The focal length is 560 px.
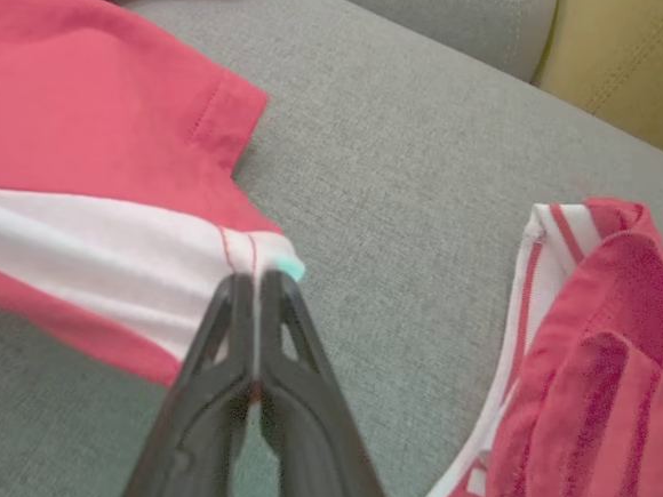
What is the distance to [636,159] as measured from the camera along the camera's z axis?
0.324m

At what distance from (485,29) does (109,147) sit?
409 mm

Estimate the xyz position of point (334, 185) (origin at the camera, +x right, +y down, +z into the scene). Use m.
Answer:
(0.001, -0.024, 0.220)

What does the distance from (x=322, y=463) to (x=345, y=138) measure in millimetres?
185

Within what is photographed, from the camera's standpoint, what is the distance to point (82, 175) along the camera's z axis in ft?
0.456

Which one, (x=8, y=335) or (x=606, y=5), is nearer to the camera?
(x=8, y=335)

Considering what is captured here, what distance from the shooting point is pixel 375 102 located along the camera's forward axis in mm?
262

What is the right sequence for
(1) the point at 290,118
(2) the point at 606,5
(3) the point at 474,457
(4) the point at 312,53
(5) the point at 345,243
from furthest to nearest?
(2) the point at 606,5 > (4) the point at 312,53 > (1) the point at 290,118 > (5) the point at 345,243 > (3) the point at 474,457

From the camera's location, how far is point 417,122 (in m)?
0.264

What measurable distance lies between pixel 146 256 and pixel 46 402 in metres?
0.070

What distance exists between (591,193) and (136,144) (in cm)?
21.2

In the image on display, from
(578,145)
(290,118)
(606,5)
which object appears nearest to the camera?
(290,118)

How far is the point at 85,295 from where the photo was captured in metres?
0.106

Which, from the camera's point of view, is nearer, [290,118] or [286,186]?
[286,186]

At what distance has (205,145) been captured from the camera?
0.630 ft

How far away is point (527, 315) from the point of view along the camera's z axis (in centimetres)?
21.1

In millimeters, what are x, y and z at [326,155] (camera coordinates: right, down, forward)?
(-2, -37, 228)

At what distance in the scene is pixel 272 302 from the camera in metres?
0.094

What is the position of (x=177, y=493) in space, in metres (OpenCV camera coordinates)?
(-0.017, 0.028, 0.062)

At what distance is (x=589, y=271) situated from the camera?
187 mm

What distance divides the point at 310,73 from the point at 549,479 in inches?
7.38

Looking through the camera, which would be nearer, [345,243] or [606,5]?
[345,243]
